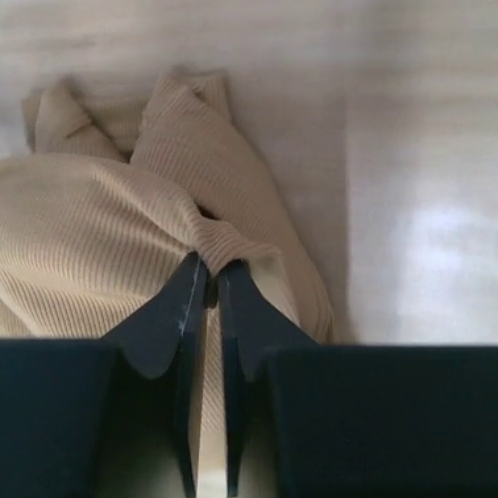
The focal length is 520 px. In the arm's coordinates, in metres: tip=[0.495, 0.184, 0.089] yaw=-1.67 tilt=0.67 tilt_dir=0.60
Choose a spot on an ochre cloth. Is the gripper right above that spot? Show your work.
Ochre cloth: at (70, 233)
Where the gripper would land: (254, 223)
Gap right in the image ≈ -0.046 m
Gap up in the image ≈ 0.001 m
Image right, in the arm's axes = (cos(yaw), sin(yaw)) = (cos(-1.67), sin(-1.67)) = (-0.099, -0.995)
Image up, in the arm's axes = (-sin(yaw), cos(yaw)) = (0.995, -0.099)
Move = gap right · image right + gap up · image up = -0.046 · (-0.099, -0.995) + 0.001 · (0.995, -0.099) = (0.006, 0.046) m
New position = tip + move = (0.495, 0.184) + (0.006, 0.046) = (0.501, 0.230) m
Length of the move = √(0.006² + 0.046²) = 0.046 m
Lined up (within 0.02 m)? 0.046 ≥ 0.02, so no
